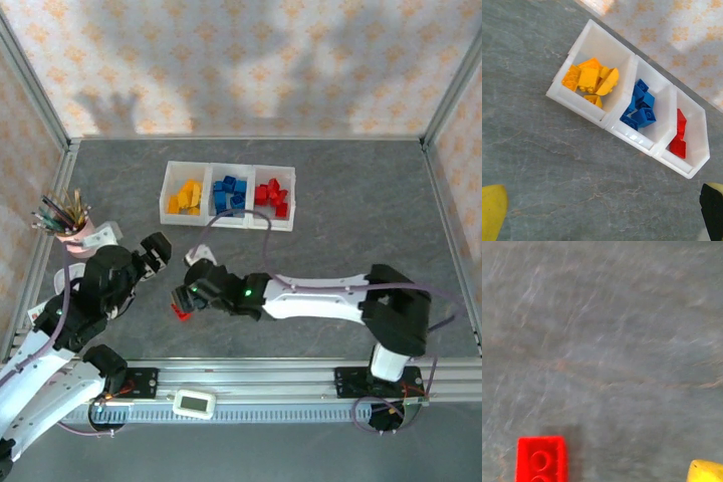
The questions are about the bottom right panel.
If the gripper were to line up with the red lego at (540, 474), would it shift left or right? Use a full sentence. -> Relative to the end effector, the red lego at (540, 474) falls on the left.
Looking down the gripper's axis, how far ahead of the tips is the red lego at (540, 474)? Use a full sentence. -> Depth-wise, along the approach, the red lego at (540, 474) lies in front of the fingers by 0.060 m.
